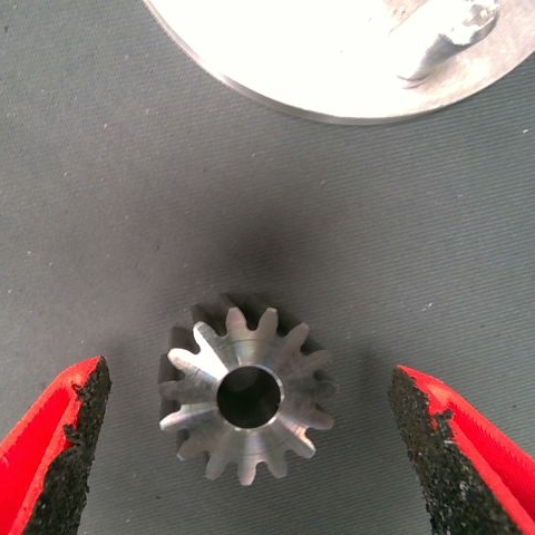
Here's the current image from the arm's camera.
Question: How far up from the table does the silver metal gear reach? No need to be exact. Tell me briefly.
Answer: Its top is 3 cm up.

